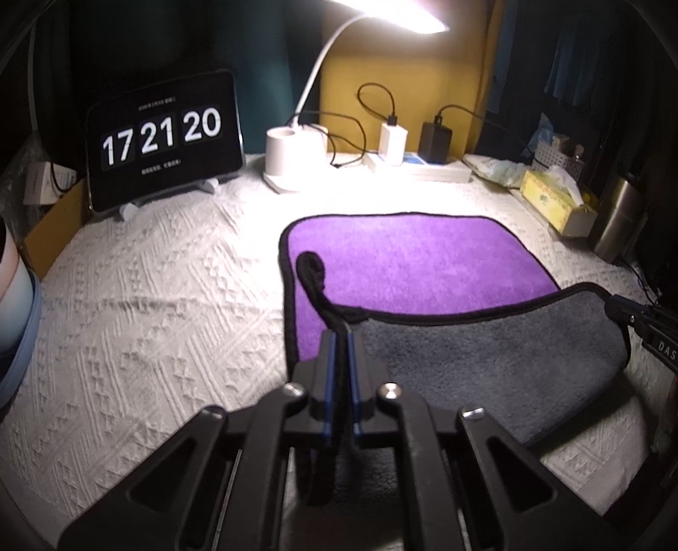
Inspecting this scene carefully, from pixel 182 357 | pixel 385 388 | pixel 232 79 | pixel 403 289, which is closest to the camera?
pixel 385 388

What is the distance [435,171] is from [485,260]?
0.693 feet

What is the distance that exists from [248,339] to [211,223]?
162 mm

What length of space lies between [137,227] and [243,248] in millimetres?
167

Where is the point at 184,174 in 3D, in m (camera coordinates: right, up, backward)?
(-0.220, 0.143, -0.310)

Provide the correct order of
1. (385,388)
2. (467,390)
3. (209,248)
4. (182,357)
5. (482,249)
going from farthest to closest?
(482,249), (209,248), (182,357), (467,390), (385,388)

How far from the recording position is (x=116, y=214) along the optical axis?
27.9cm

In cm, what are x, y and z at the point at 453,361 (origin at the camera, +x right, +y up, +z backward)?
(6.5, -4.9, -13.4)

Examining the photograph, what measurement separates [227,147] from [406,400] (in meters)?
0.387

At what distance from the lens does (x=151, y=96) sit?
0.248 m

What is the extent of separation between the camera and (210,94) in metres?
0.291

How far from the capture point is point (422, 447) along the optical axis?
0.176ft

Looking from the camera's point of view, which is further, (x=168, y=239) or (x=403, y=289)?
(x=168, y=239)

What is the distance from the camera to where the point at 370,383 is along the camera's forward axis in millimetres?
80

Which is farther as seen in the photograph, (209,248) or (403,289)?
(209,248)

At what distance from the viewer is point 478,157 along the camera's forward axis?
0.434 meters

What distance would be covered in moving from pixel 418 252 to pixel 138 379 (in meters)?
0.274

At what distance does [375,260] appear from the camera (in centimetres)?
24.5

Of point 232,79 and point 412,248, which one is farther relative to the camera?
point 232,79

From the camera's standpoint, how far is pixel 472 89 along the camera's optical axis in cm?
32.8

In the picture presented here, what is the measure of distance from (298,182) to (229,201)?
9.7 cm

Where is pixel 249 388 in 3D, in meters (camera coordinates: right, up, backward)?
(-0.058, -0.073, -0.153)

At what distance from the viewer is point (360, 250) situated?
254mm
